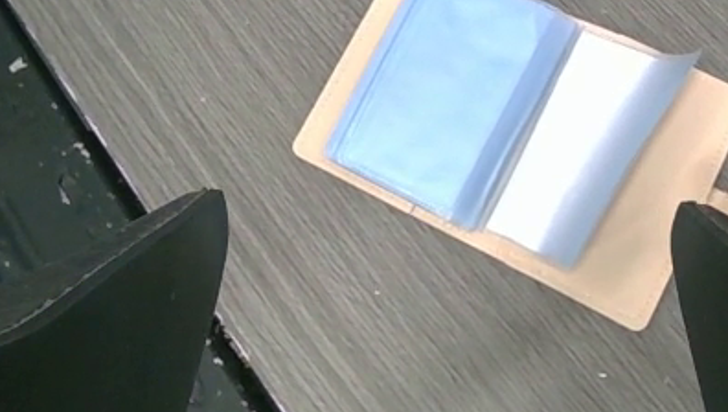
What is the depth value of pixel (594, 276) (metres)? About 0.300 metres from the camera.
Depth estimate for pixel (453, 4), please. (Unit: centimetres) Maybe 32.1 centimetres.
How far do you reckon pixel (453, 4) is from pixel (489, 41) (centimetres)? Looks like 2.3 centimetres.
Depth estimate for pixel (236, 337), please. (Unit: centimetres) 33.7 centimetres or so.
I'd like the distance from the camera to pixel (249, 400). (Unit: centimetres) That's 33.4 centimetres.
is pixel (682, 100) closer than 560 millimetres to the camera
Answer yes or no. Yes.
